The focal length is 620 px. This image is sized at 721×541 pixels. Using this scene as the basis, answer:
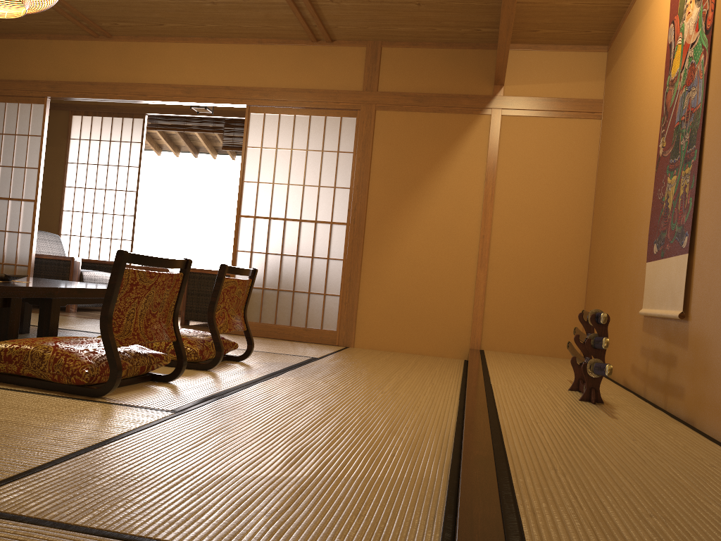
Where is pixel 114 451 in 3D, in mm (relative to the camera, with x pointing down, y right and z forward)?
(442, -647, 1642)

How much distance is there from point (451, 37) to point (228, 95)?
1.90 m

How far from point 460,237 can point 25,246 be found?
6814 millimetres

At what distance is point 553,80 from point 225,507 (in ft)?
14.6

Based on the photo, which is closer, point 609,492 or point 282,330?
point 609,492

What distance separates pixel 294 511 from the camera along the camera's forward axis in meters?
1.34

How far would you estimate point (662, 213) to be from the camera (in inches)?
114

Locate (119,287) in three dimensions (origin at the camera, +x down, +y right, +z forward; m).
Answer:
(0.01, -0.88, 2.29)

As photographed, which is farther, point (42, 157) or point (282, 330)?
point (42, 157)

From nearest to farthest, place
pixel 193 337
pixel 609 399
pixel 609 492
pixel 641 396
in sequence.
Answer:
pixel 609 492, pixel 609 399, pixel 641 396, pixel 193 337

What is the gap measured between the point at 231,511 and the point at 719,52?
2395 mm

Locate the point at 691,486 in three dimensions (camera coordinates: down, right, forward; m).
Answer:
(0.48, 0.79, 1.48)

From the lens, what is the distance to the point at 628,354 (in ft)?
11.0

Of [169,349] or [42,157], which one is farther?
[42,157]

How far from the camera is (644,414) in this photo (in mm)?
2467

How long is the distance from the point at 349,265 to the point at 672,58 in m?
2.77

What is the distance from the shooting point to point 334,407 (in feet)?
8.21

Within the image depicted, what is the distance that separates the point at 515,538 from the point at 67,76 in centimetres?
583

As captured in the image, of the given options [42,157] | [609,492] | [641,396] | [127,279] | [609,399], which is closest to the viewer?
[609,492]

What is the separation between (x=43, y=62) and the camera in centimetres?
563

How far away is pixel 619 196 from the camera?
12.8 feet

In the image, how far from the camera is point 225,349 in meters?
3.51

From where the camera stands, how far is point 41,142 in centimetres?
563
